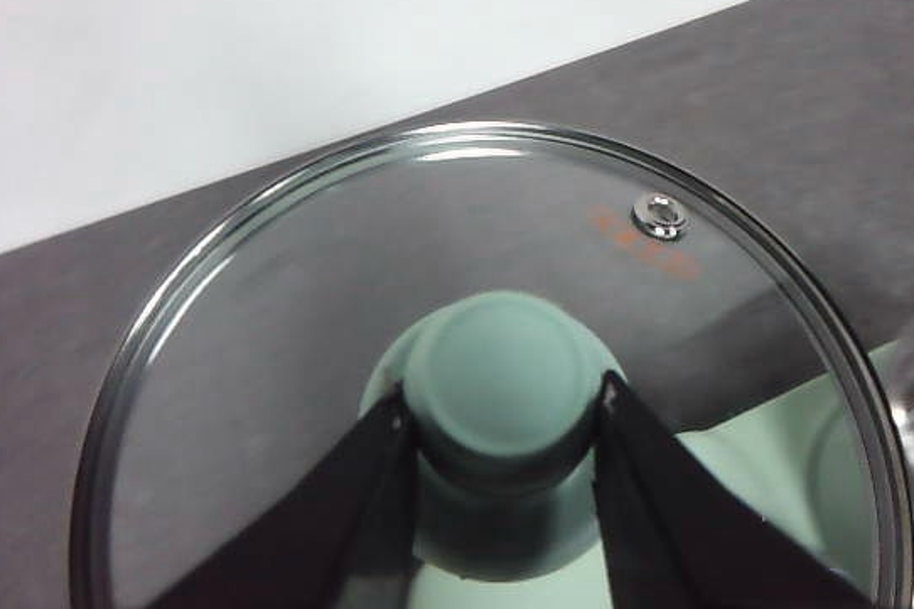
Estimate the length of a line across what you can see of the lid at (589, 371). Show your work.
Physical size ≈ 15.6 cm
Endpoints: (112, 371), (869, 371)
Size in pixels = 869 - 112 = 757 px
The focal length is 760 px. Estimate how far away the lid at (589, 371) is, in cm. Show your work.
Distance from the camera = focal length × physical size / size in pixels = 760 × 15.6 / 757 = 15.7 cm
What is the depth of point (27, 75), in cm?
42.7
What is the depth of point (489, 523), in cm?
11.4
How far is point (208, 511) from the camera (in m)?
0.15
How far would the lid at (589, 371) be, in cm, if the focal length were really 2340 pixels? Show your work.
Distance from the camera = focal length × physical size / size in pixels = 2340 × 15.6 / 757 = 48.2 cm
